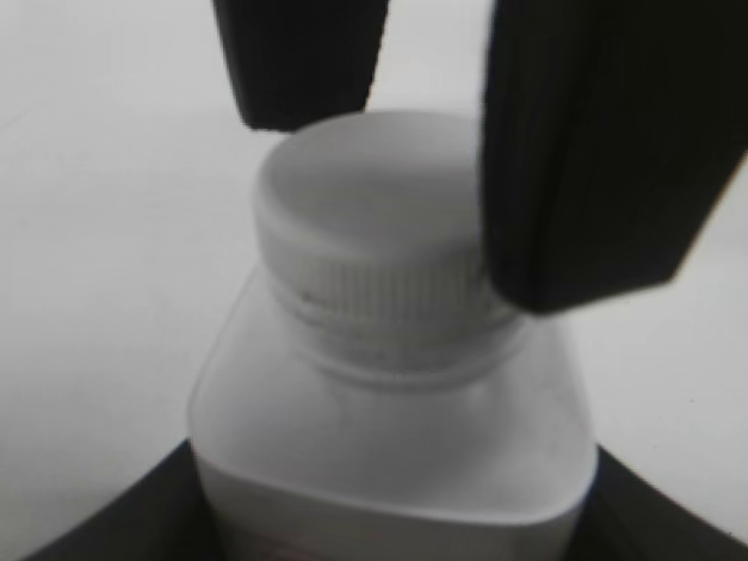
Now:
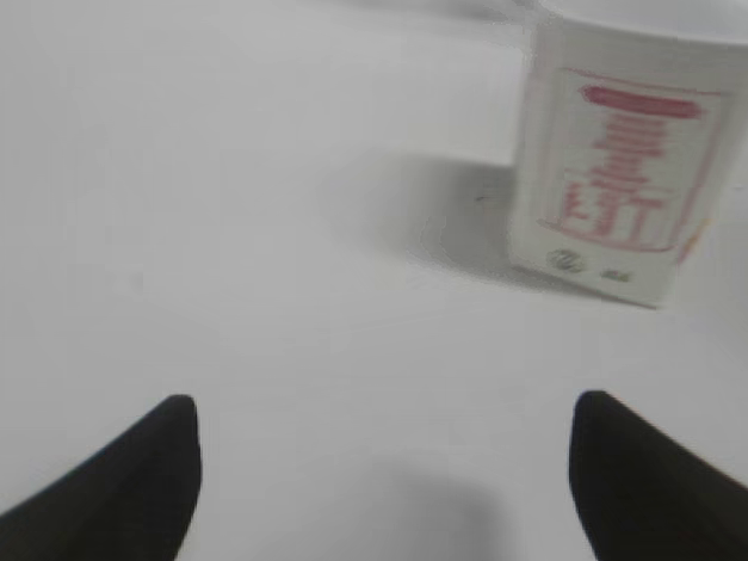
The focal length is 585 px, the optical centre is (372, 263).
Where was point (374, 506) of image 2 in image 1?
out of view
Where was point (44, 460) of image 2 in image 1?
out of view
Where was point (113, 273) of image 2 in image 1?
out of view
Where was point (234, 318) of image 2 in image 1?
out of view
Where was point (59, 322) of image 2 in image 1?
out of view
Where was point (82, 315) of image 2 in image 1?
out of view
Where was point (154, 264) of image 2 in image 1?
out of view
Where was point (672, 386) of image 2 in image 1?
out of view
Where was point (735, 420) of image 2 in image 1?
out of view
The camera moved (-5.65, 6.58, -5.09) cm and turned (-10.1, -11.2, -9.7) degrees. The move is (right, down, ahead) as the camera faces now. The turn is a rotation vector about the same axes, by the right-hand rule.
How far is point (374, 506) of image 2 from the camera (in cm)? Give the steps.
Match in image 1: out of view, so can't triangulate
Estimated depth: about 14.2 cm
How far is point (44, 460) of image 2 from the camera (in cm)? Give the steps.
Match in image 1: out of view, so can't triangulate
Estimated depth: about 14.9 cm
